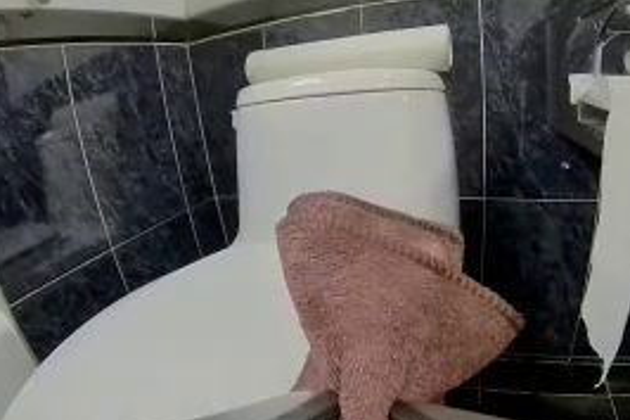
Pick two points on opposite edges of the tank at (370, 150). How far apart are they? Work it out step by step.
Actual span ≈ 37.3 cm
Edges: (241, 161), (451, 144)
Span in pixels = √((451 - 241)² + (161 - 144)²) = 211 px
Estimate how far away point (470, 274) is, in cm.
78.2
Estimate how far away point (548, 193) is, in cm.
67.0
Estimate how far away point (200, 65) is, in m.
0.800
